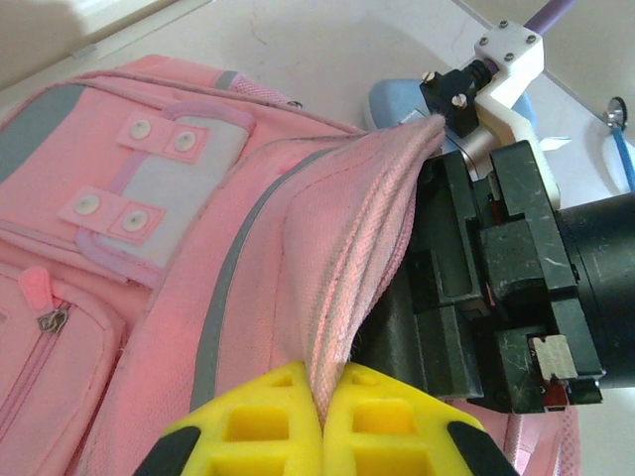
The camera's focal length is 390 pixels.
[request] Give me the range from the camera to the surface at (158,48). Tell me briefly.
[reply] Approximately 0.41 m.
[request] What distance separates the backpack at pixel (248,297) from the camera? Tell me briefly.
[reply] Around 0.13 m.
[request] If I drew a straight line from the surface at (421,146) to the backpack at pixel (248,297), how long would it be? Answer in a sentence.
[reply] They're about 0.07 m apart.
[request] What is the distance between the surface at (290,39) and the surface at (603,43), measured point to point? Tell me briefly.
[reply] About 0.38 m.
